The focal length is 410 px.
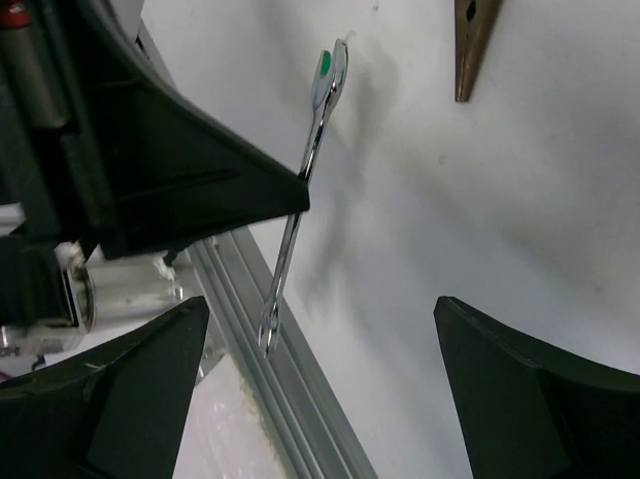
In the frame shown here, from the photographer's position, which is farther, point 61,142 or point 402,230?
point 402,230

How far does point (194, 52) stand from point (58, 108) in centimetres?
24.8

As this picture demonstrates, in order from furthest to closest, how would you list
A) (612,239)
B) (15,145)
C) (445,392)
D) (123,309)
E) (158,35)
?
(158,35), (123,309), (445,392), (612,239), (15,145)

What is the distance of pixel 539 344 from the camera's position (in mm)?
95

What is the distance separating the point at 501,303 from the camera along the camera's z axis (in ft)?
0.586

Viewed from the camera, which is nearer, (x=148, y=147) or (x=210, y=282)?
(x=148, y=147)

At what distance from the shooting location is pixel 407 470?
0.220 meters

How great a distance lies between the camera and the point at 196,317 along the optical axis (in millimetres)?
136

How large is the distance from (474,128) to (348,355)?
14.6 centimetres

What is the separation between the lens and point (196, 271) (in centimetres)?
36.7

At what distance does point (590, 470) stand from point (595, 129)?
130mm

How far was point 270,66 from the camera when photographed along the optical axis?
0.277 m

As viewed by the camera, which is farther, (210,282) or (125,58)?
(210,282)

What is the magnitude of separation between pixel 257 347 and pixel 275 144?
15.5 centimetres

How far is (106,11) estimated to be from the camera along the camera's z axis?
13.5 centimetres

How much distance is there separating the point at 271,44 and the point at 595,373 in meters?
0.268

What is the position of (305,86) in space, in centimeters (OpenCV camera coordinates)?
(-0.9, -9.6, 25.5)

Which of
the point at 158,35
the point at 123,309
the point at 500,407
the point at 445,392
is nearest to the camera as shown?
the point at 500,407

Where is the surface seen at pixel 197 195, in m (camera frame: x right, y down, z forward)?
(-0.050, -0.018, 0.167)

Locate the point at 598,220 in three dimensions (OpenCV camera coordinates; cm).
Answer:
(10.5, -0.7, 15.1)

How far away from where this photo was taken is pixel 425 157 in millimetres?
200

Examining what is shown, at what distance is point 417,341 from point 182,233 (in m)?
0.129

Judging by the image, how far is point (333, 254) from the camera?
0.816 ft
